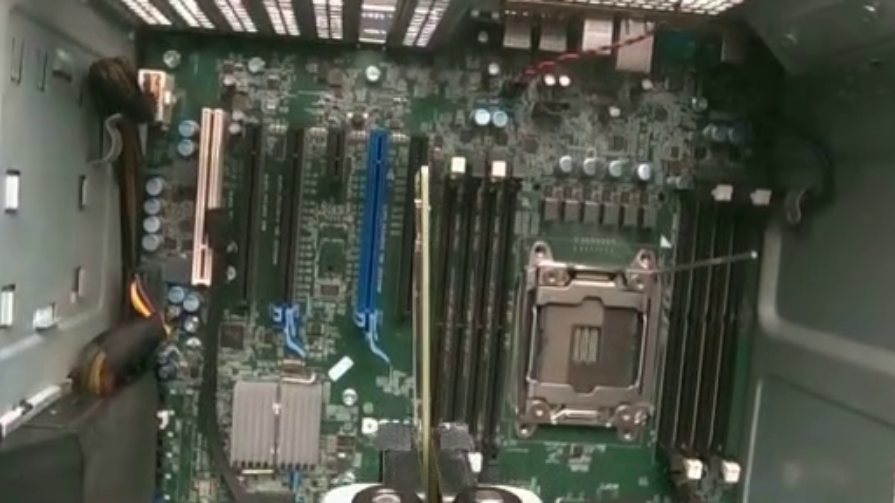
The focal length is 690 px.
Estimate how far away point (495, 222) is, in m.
0.353
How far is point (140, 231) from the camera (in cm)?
34.3
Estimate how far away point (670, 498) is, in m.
0.369
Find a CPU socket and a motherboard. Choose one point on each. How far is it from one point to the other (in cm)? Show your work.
CPU socket: at (586, 318), depth ~ 35.8 cm
Motherboard: at (579, 173), depth ~ 35.6 cm
Difference across the image ~ 7.5 cm
Depth difference = 35.8 - 35.6 = 0.2 cm
Straight-line distance = sqrt(difference across the image**2 + depth difference**2) = sqrt(7.5**2 + 0.2**2) = 7.5 cm
